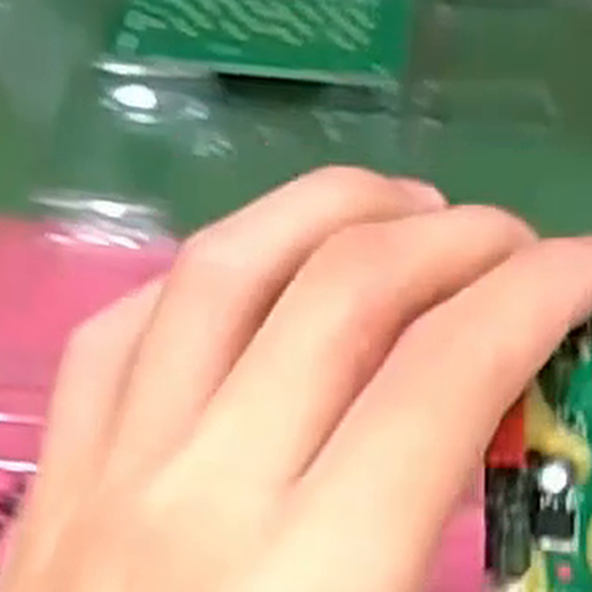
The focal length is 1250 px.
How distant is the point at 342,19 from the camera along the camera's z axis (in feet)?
1.517

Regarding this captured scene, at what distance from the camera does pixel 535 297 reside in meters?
0.181

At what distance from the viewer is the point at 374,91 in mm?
434

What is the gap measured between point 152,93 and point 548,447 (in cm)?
26.4

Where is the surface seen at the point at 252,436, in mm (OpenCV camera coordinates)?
(-6, 19, 172)

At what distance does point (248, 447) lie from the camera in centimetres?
17.1

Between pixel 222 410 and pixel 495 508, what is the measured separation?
63 mm

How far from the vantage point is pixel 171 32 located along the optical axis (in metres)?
0.459

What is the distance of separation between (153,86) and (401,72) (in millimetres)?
86

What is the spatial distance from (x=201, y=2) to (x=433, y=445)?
1.102 ft

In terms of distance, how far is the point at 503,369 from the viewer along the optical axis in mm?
173

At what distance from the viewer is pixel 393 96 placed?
16.97 inches

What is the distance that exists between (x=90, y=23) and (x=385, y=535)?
33.9 cm

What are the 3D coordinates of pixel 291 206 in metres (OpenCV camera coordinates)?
(-0.001, -0.014, 0.195)

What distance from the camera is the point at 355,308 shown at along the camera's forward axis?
0.178 metres

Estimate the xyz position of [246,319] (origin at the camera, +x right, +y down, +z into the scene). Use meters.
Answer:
(-0.007, 0.004, 0.182)

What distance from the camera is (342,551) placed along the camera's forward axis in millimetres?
159
